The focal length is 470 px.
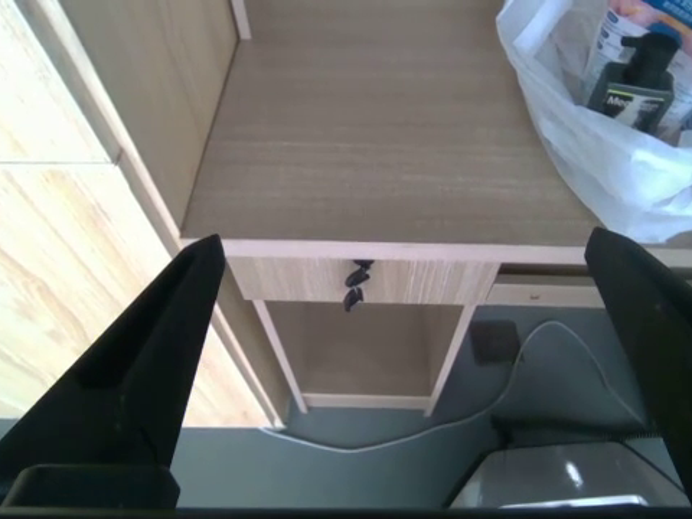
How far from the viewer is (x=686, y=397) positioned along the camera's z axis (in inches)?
3.44

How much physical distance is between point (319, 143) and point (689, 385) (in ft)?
1.520

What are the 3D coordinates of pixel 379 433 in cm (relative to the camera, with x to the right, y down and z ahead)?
(7.4, 37.9, 102.5)

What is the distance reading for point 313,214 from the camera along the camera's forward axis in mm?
462

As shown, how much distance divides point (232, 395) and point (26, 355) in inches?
11.98

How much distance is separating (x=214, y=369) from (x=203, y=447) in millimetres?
421

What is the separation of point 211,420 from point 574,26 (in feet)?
2.944

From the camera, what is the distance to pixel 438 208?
46.2 centimetres

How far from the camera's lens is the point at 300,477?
0.983 metres

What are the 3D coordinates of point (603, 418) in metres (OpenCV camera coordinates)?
(0.565, 0.351, 1.017)

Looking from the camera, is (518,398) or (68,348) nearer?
(68,348)

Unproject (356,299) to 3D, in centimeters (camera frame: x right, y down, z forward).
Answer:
(1.2, 4.2, 49.8)

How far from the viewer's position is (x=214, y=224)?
45.6 cm

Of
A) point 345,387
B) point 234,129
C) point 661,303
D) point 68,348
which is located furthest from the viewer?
point 345,387

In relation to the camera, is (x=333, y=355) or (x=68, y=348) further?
(x=333, y=355)

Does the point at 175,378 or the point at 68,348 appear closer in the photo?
the point at 175,378

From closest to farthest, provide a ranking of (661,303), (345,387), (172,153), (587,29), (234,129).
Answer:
(661,303), (172,153), (234,129), (587,29), (345,387)

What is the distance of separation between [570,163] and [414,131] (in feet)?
0.539

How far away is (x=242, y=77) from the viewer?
1.907 ft

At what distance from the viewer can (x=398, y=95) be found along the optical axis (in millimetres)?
559

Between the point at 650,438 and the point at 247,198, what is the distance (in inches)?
40.14

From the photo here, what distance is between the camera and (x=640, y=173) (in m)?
0.369

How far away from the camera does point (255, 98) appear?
558mm
